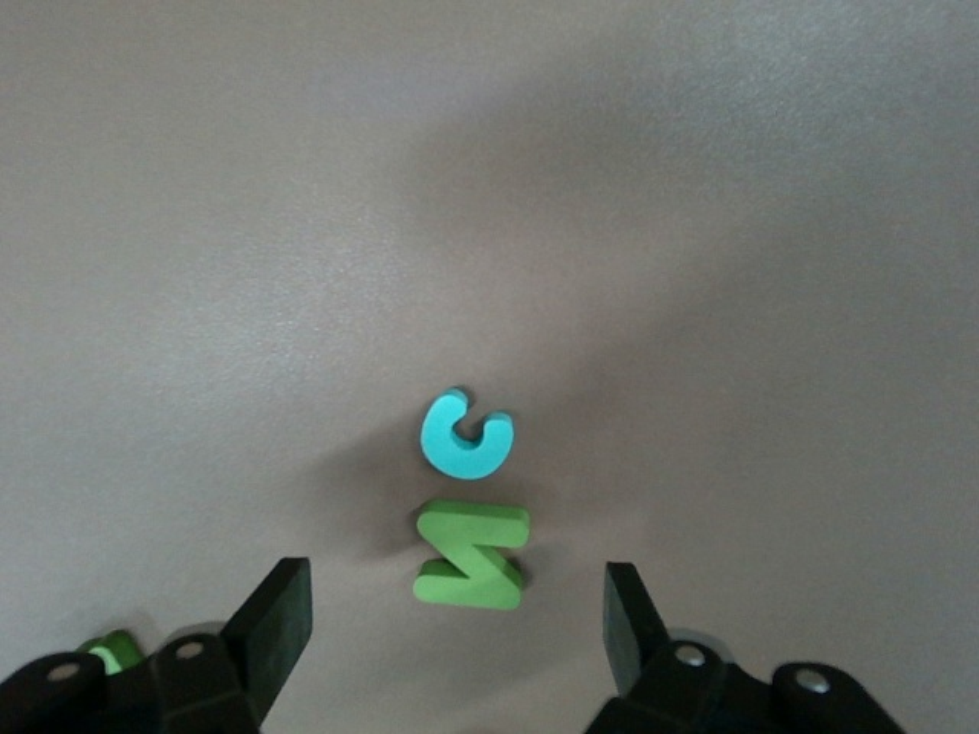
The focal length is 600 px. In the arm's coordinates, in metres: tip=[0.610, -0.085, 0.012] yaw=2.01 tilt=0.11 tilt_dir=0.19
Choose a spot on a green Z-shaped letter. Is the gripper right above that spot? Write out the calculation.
Green Z-shaped letter: at (470, 554)
Going straight down, the gripper lands at: (460, 577)
Offset right in the picture ~ 0.002 m
Offset up in the picture ~ 0.008 m
Picture right, in the arm's axes = (cos(yaw), sin(yaw)) = (cos(2.01), sin(2.01)) = (-0.425, 0.905)
Picture up, in the arm's axes = (-sin(yaw), cos(yaw)) = (-0.905, -0.425)
Move = offset right * picture right + offset up * picture up = 0.002 * (-0.425, 0.905) + 0.008 * (-0.905, -0.425) = (-0.008, -0.002) m
New position = tip + move = (0.610, -0.085) + (-0.008, -0.002) = (0.602, -0.087) m
Length of the move = sqrt((-0.008)**2 + (-0.002)**2) = 0.008 m
Lined up (within 0.02 m)? 0.008 < 0.02, so yes
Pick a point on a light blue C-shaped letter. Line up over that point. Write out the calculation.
Light blue C-shaped letter: at (465, 462)
Going straight down, the gripper lands at: (460, 577)
Offset right in the picture ~ 0.003 m
Offset up in the picture ~ 0.037 m
Picture right, in the arm's axes = (cos(yaw), sin(yaw)) = (cos(2.01), sin(2.01)) = (-0.425, 0.905)
Picture up, in the arm's axes = (-sin(yaw), cos(yaw)) = (-0.905, -0.425)
Move = offset right * picture right + offset up * picture up = 0.003 * (-0.425, 0.905) + 0.037 * (-0.905, -0.425) = (-0.035, -0.013) m
New position = tip + move = (0.610, -0.085) + (-0.035, -0.013) = (0.575, -0.098) m
Length of the move = sqrt((-0.035)**2 + (-0.013)**2) = 0.037 m
Lined up already (within 0.02 m)? 0.037 >= 0.02, so no
